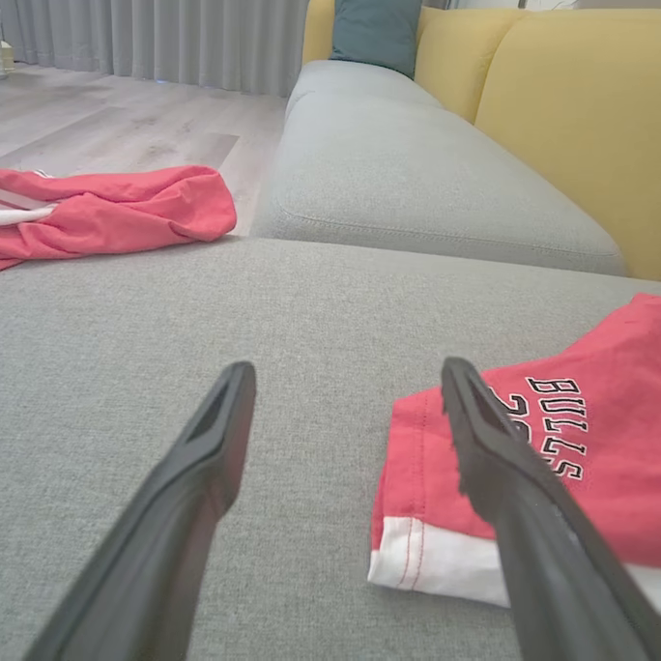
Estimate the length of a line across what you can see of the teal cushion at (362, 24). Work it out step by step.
Physical span ≈ 43.1 cm
Endpoints: (334, 21), (416, 30)
Span in pixels = √((416 - 334)² + (30 - 21)²) = 82 px
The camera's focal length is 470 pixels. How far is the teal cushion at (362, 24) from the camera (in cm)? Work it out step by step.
Distance = focal length · physical span / span in pixels = 470 · 43.1 / 82 = 247.0 cm
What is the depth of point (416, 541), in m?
0.192
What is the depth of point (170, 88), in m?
3.139
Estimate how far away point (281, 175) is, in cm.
74.7
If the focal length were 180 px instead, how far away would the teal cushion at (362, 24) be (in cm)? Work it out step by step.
Distance = focal length · physical span / span in pixels = 180 · 43.1 / 82 = 94.6 cm
